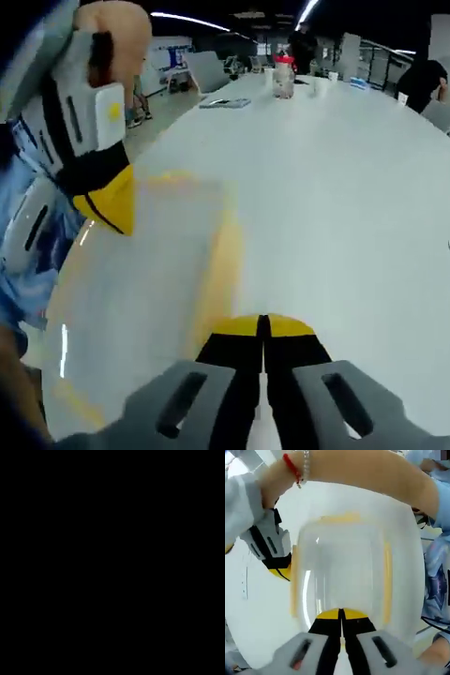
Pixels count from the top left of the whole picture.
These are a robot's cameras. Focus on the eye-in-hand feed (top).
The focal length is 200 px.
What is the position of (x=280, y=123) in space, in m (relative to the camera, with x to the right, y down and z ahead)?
(0.127, -0.257, 0.434)

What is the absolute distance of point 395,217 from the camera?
0.198 meters

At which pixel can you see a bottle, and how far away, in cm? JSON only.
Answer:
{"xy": [283, 76], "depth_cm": 50.6}

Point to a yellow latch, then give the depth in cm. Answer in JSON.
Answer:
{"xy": [222, 266], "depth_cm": 20.3}

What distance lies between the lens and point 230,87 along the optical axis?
852mm

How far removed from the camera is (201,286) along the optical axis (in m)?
0.193

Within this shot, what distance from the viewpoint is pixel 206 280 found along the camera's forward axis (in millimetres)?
196

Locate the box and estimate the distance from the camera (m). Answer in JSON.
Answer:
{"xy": [141, 271], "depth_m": 0.217}

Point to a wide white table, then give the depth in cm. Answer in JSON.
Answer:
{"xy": [355, 206], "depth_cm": 22.5}

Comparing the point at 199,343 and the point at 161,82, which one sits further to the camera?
the point at 161,82

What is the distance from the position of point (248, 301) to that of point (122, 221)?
0.420ft

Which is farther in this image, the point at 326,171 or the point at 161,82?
the point at 161,82

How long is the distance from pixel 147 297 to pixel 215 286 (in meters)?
0.078

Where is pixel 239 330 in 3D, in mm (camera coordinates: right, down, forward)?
(5, 48, 82)

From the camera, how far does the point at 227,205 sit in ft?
0.857

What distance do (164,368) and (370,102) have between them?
3.814 feet

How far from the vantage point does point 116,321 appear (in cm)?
18.0

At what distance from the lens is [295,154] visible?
325 mm

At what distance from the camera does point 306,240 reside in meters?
0.205

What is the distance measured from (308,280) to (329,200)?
12.7cm

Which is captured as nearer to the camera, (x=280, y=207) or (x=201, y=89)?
(x=280, y=207)
